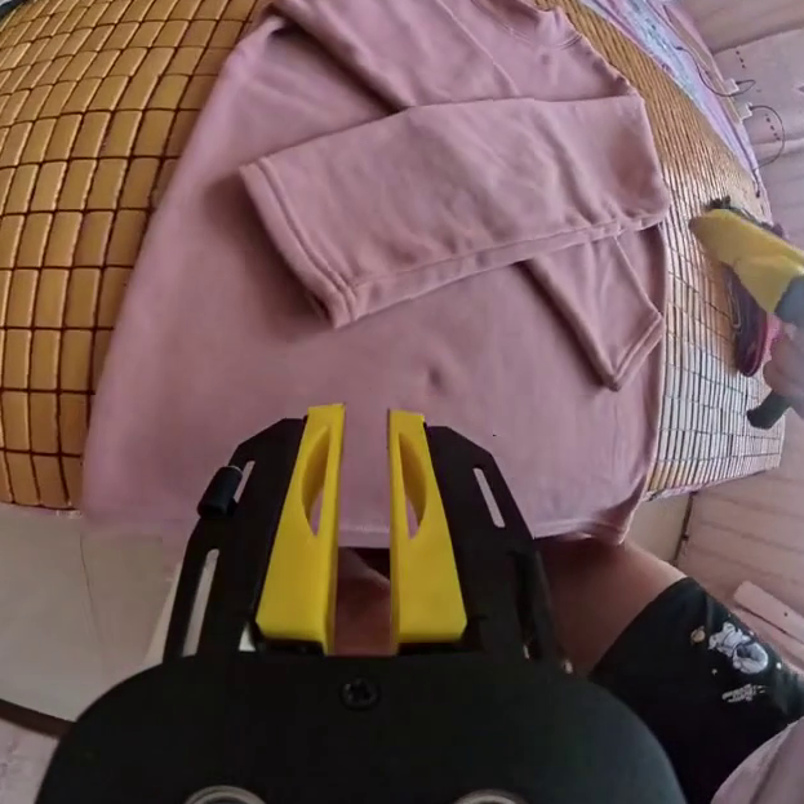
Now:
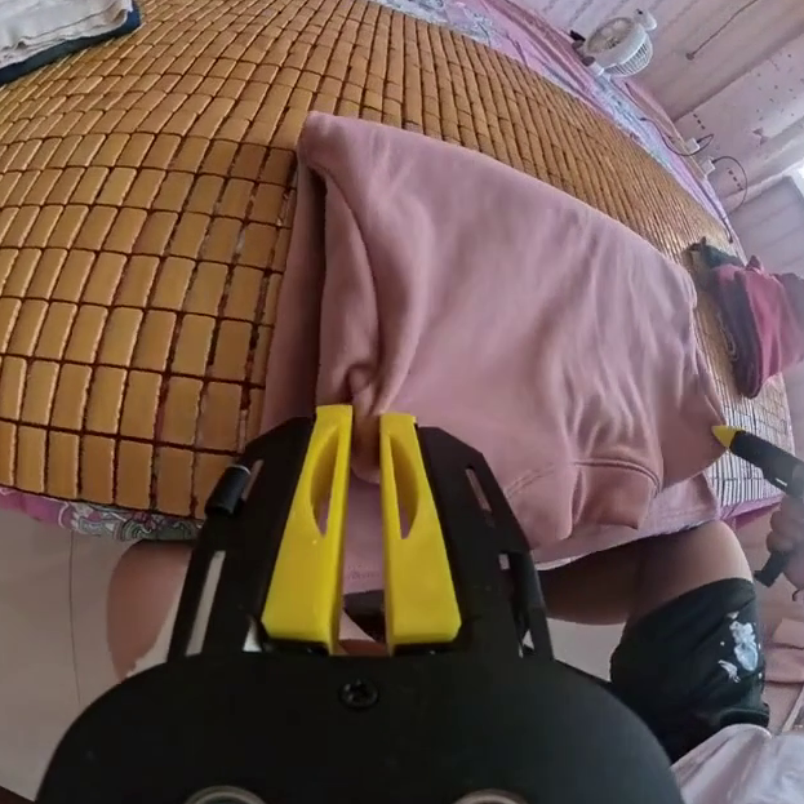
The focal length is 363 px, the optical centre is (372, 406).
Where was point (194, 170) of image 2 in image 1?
[126, 154]
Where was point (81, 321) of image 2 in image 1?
[39, 348]
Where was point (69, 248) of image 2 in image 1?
[12, 267]
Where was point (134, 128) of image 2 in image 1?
[61, 108]
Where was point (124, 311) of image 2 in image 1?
[74, 333]
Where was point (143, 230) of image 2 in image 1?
[81, 236]
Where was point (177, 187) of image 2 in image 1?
[108, 178]
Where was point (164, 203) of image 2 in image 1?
[97, 200]
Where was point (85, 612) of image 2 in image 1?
[94, 541]
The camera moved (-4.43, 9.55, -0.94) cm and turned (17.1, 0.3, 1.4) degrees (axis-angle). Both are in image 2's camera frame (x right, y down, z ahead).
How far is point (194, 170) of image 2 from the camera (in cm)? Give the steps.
Match in image 1: (126, 154)
Lens distortion: too large to triangulate
Depth by eye ≈ 29.2 cm
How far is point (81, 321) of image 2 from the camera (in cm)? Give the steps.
Match in image 1: (39, 348)
Lens distortion: too large to triangulate
Depth by eye ≈ 23.6 cm
